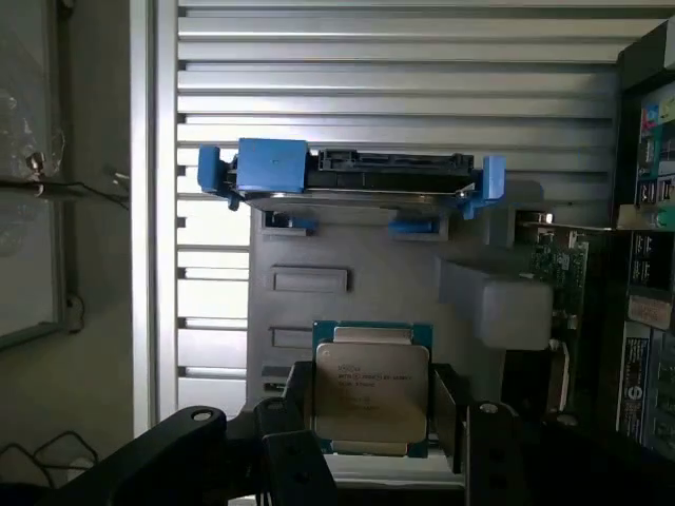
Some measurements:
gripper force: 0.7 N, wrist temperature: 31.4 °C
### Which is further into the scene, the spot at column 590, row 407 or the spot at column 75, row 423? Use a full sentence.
Of the spot at column 590, row 407 and the spot at column 75, row 423, the one farther from the camera is the spot at column 75, row 423.

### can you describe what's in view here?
a black gripper is reaching in from the bottom over a grey plastic fixture on a ridged metal surface, with a square silver-topped chip between its fingers. a black part with blue ends sits across the top of the fixture. there are some circuit boards and electronic parts along the right side, and a few cables on the left.

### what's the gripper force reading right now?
the gripper force is reading 0.7 N.

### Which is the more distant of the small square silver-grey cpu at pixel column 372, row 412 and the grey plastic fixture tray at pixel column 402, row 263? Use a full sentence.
Of the small square silver-grey cpu at pixel column 372, row 412 and the grey plastic fixture tray at pixel column 402, row 263, the one with the larger depth is the grey plastic fixture tray.

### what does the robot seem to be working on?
picking up or placing a computer chip

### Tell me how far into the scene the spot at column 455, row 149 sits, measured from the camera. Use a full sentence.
From where the picture was taken, the spot at column 455, row 149 is about 31.2 centimeters away.

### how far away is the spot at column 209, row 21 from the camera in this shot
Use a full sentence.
The spot at column 209, row 21 appears at a camera distance of 31.5 centimeters.

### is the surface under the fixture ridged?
yes, it has ridges

